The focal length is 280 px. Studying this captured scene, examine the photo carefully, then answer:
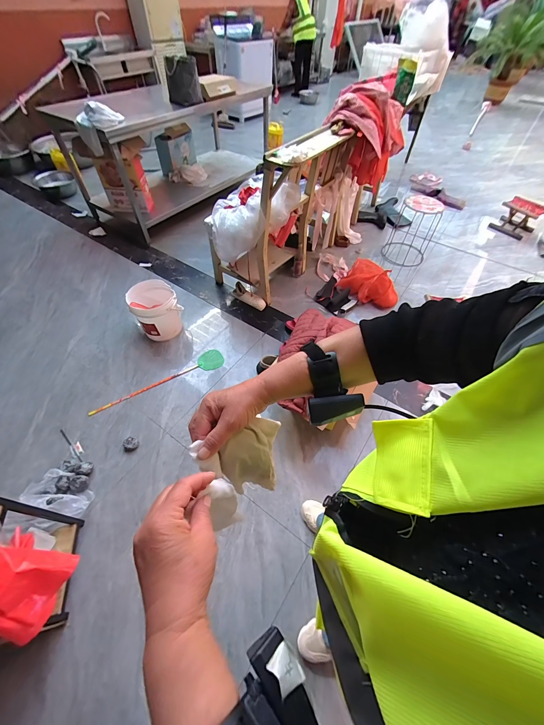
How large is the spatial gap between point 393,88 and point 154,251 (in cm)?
182.5

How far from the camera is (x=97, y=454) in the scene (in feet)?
4.083

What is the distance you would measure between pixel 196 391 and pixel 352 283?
50.70 inches

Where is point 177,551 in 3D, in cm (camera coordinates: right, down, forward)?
(-7.7, 15.3, 22.6)

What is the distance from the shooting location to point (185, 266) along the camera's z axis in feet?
6.977

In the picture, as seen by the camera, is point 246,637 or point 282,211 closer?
point 246,637

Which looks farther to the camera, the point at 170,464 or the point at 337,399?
the point at 170,464

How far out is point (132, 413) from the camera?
135.9 centimetres

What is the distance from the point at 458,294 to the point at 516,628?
7.539 ft

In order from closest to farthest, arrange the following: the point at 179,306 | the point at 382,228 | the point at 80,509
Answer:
the point at 80,509
the point at 179,306
the point at 382,228

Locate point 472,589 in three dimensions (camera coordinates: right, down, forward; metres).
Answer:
(0.118, 0.133, 0.164)

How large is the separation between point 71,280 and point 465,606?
2.419m

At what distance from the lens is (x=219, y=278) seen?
203.3cm

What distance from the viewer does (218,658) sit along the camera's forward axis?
0.657 feet

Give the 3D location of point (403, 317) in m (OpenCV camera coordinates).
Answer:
(0.156, -0.054, 0.331)

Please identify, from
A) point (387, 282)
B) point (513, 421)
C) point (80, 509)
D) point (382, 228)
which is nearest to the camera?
point (513, 421)

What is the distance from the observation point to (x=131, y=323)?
1716 millimetres

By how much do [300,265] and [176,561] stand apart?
6.691 ft

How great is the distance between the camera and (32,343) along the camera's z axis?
1608mm

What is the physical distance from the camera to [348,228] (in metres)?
2.315

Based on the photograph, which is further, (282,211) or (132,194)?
(132,194)

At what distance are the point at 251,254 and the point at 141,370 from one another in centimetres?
90.3

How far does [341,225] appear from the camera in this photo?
2258 mm
